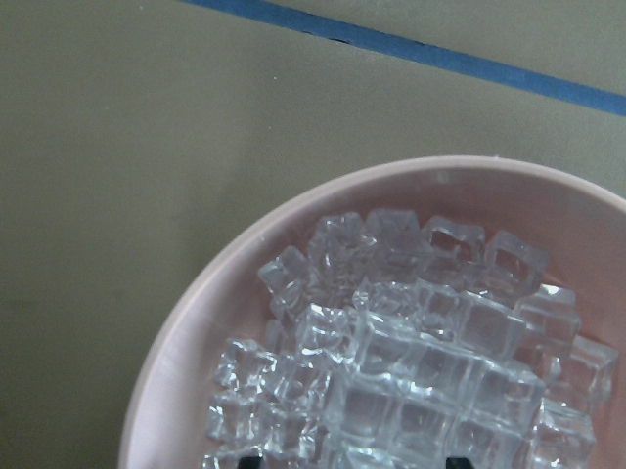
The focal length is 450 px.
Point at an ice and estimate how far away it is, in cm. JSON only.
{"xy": [245, 365], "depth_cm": 18.7}
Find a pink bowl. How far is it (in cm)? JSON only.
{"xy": [565, 215], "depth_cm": 15.3}
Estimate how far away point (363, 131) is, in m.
0.228
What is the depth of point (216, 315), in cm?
16.7
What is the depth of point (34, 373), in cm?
22.9
